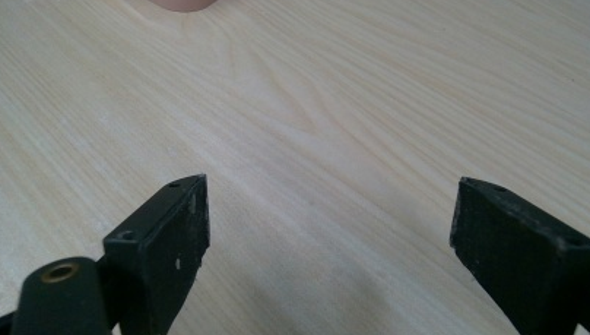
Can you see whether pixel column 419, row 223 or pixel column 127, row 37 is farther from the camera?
pixel column 127, row 37
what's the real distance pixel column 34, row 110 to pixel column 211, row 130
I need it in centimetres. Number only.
8.2
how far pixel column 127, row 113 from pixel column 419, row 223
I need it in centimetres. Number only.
14.6
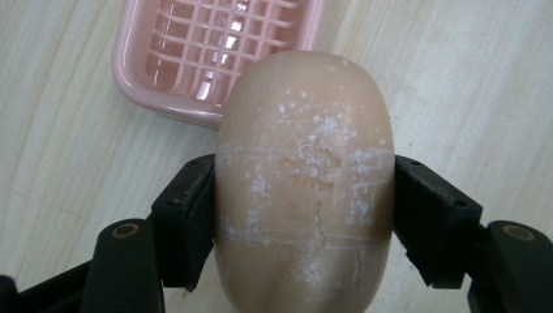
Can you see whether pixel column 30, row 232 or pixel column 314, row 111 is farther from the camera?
pixel column 30, row 232
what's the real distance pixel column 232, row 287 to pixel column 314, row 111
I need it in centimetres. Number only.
5.5
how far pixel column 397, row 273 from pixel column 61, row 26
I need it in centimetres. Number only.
23.1
